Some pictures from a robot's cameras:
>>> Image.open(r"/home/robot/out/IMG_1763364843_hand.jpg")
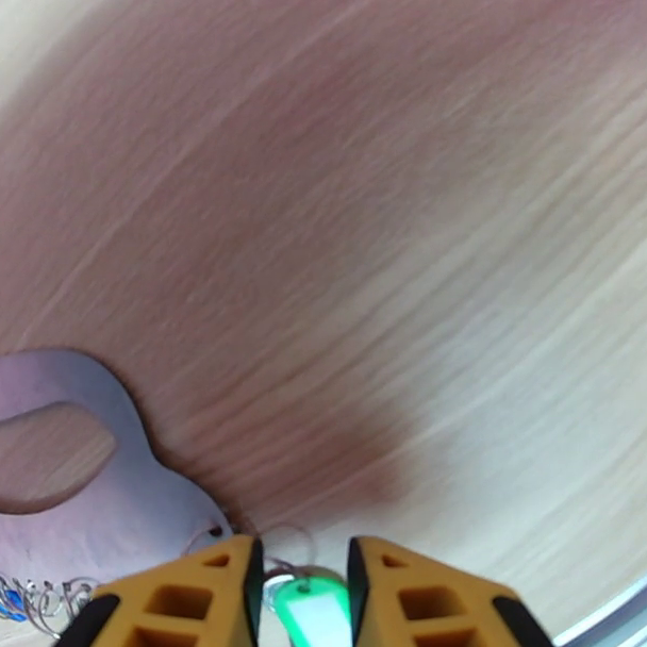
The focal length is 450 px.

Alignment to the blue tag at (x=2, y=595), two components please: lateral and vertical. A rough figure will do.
136 mm to the left, 80 mm down
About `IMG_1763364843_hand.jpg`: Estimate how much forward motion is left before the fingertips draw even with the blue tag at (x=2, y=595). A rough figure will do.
8 mm
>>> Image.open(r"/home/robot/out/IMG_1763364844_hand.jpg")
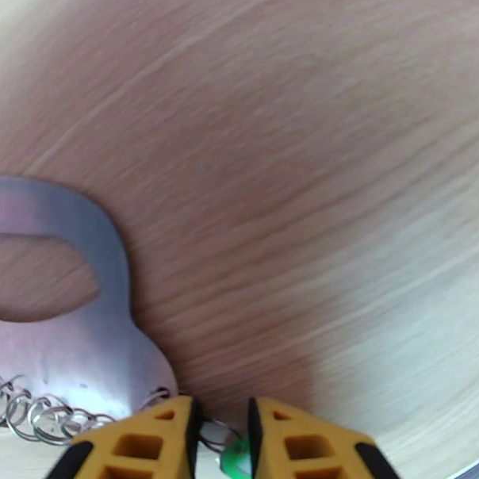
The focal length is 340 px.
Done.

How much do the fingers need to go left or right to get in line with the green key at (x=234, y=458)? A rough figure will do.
1 mm to the right
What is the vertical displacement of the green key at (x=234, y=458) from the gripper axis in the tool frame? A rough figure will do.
11 mm down
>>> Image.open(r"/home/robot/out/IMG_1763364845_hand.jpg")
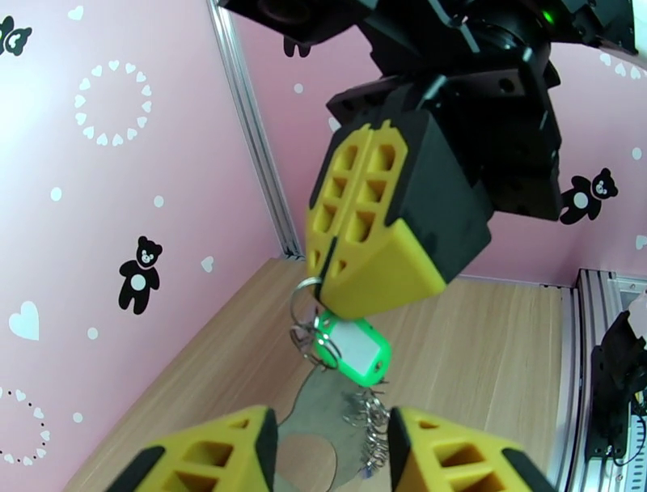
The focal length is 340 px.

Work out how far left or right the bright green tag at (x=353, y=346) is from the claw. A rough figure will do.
7 mm to the right
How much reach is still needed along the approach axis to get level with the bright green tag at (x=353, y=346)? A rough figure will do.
39 mm
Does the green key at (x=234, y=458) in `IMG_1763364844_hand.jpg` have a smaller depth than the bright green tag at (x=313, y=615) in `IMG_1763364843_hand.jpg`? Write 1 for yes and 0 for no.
1
